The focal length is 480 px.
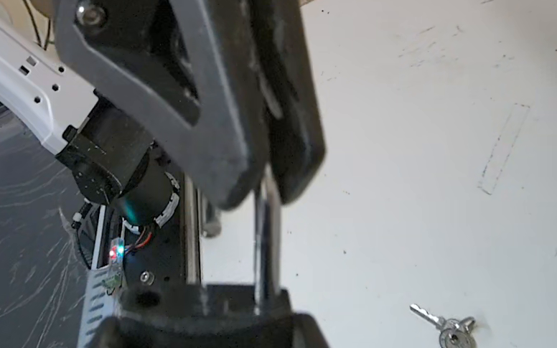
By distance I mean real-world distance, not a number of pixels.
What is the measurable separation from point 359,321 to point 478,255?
3.89 inches

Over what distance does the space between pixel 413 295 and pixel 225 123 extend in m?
0.349

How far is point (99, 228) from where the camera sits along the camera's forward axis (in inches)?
21.30

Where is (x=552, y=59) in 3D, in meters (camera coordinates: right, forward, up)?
(0.246, 0.469, 0.102)

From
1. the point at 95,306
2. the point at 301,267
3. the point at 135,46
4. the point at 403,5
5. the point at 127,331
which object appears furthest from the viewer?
the point at 403,5

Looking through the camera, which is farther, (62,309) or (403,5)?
(403,5)

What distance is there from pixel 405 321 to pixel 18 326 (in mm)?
392

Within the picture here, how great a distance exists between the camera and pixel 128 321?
0.300 feet

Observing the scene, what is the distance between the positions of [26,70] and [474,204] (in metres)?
0.390

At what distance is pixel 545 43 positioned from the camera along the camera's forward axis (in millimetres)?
483

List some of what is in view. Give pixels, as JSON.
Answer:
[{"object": "shackle", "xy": [268, 238]}]

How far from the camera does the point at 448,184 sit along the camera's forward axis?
0.441 meters

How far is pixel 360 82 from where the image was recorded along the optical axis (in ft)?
1.777

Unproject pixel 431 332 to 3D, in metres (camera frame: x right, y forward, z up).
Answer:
(0.103, 0.387, -0.098)

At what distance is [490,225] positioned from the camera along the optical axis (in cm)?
41.0

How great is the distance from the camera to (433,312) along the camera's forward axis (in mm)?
393

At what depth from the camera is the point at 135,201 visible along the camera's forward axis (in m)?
0.489

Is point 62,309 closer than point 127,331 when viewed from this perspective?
No
